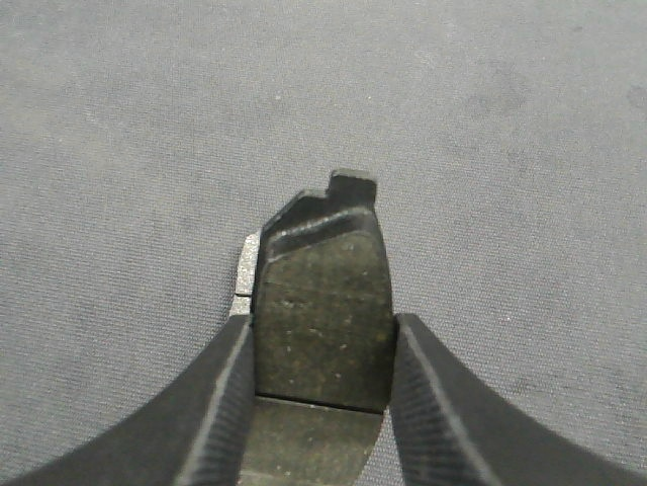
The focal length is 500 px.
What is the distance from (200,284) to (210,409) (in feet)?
0.803

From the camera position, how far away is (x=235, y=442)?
95 millimetres

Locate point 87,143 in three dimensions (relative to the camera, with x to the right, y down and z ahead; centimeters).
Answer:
(-17.5, -6.0, 37.2)

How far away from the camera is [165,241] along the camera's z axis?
330 millimetres

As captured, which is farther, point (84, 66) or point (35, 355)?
point (84, 66)

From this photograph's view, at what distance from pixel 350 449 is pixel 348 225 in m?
0.058

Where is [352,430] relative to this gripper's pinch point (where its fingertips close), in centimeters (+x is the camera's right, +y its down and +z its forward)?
(0.7, 2.0, 0.2)

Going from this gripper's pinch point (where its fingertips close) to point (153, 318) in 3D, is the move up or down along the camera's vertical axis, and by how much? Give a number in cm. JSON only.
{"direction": "down", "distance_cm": 2.7}

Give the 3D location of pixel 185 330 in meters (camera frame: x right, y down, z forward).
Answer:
(-0.083, 0.064, 0.301)

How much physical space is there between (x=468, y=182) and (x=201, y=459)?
12.19 inches

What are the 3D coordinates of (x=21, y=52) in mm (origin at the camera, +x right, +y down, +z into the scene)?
(-253, -144, 421)

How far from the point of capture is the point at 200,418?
2.93 inches

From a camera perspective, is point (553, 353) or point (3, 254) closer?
point (553, 353)

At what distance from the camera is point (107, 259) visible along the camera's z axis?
0.324m

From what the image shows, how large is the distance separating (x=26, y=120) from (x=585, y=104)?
1.390ft

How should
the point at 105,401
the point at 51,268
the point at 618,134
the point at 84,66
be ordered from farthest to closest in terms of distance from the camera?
the point at 84,66 > the point at 618,134 > the point at 51,268 > the point at 105,401

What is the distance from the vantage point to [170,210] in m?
0.342

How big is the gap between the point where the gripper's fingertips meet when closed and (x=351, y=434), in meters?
0.023

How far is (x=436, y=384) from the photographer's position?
0.285ft

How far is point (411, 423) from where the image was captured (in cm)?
10.0

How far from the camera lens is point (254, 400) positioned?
11.7 centimetres

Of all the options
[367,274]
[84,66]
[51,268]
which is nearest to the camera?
[367,274]

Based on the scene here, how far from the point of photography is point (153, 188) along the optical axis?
35.1 centimetres

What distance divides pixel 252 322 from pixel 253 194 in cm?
24.2

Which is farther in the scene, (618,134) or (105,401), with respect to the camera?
(618,134)

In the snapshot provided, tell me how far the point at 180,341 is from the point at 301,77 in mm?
224

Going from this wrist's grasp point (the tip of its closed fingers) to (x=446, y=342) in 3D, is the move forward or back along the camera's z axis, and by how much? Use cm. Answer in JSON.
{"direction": "forward", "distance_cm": 17.4}
